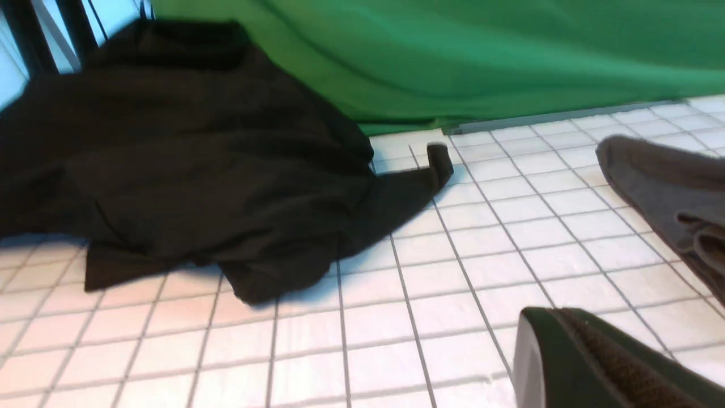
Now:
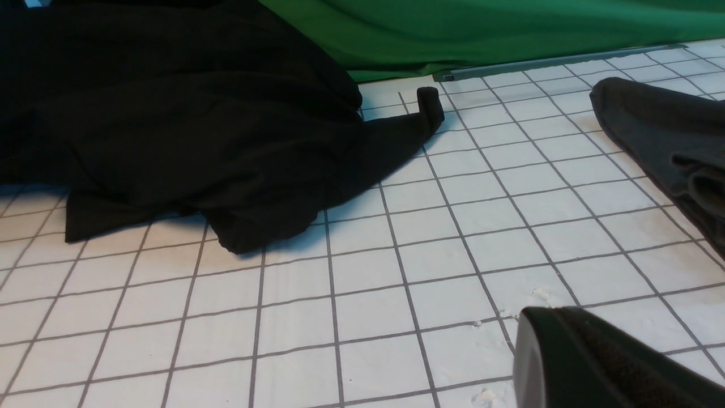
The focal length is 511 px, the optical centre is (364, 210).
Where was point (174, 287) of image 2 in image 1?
[189, 338]
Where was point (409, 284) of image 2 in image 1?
[420, 339]
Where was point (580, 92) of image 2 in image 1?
[586, 147]
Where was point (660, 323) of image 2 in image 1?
hidden
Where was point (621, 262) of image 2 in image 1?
[630, 318]
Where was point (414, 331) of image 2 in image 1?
[426, 385]
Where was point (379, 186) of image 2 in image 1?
[390, 238]
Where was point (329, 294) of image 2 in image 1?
[341, 347]
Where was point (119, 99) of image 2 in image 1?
[143, 155]
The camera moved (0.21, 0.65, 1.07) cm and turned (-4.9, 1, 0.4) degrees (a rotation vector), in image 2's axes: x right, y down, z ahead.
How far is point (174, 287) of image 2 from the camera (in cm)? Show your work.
Match in image 1: (189, 338)
Lens distortion: small
With the camera's turn undone = (189, 338) rotated by (4.9, -1, -0.4) degrees = (183, 294)
Parallax in x = 183 - 174 = 9 px, too small to triangulate
Estimated depth ≈ 35.1 cm
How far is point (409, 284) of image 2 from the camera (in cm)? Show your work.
Match in image 1: (420, 339)
Lens distortion: small
With the camera's turn undone = (420, 339) rotated by (4.9, -1, -0.4) degrees = (411, 293)
Parallax in y = 293 - 284 = 9 px, too small to triangulate
Estimated depth ≈ 33.0 cm
